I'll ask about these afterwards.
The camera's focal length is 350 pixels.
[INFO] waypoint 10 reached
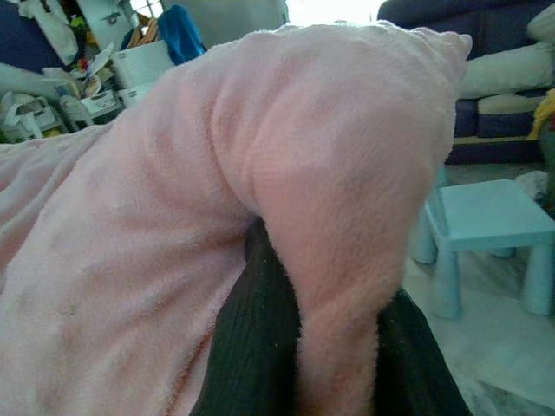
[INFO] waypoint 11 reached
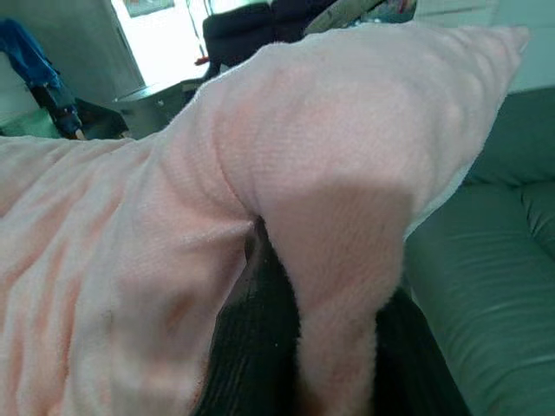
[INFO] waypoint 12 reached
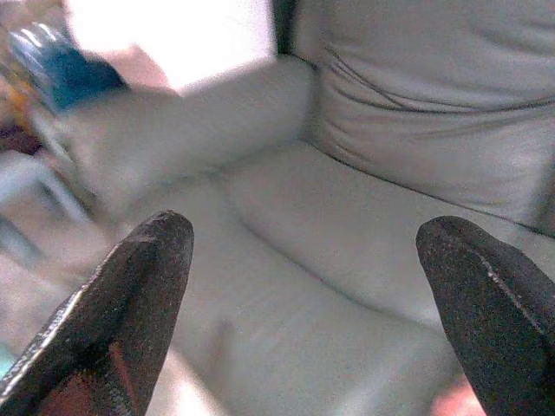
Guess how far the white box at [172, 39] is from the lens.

The distance from the camera to the white box at [172, 39] is 32.0 inches.

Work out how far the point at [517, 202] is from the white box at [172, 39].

The direct distance between the point at [517, 202] and the white box at [172, 39] works out to 31.2 inches.

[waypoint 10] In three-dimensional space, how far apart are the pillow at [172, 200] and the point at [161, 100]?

As the crow flies, the pillow at [172, 200] to the point at [161, 100] is 1.3 inches.

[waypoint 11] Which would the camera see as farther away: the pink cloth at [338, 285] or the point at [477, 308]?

Of the pair the pink cloth at [338, 285] and the point at [477, 308], the one farther out is the point at [477, 308].

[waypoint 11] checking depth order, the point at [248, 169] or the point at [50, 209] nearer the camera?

Weighing the point at [248, 169] against the point at [50, 209] for camera distance, the nearer is the point at [248, 169].

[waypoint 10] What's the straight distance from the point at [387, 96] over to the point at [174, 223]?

A string stretched from the point at [387, 96] to the point at [174, 223] would measure 2.4 inches.

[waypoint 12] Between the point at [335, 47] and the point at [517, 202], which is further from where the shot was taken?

Looking at the point at [517, 202] and the point at [335, 47], the one further back is the point at [335, 47].

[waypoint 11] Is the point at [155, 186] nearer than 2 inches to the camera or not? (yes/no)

no

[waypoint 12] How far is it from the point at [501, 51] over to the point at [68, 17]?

The distance from the point at [501, 51] to the point at [68, 17] is 42.0 inches.

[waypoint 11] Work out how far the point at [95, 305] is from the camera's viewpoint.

The camera's distance to the point at [95, 305] comes out to 4.1 inches.

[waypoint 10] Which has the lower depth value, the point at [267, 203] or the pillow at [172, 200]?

From the camera's viewpoint, the closer of the point at [267, 203] and the pillow at [172, 200] is the point at [267, 203].

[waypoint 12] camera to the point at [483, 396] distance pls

The image puts the point at [483, 396] at a depth of 3.0 inches.

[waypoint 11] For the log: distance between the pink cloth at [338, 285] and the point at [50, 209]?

The distance of the pink cloth at [338, 285] from the point at [50, 209] is about 5.2 inches.

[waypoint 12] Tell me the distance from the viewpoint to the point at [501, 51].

Relative to the camera, the point at [501, 51] sits at a depth of 22.7 inches.

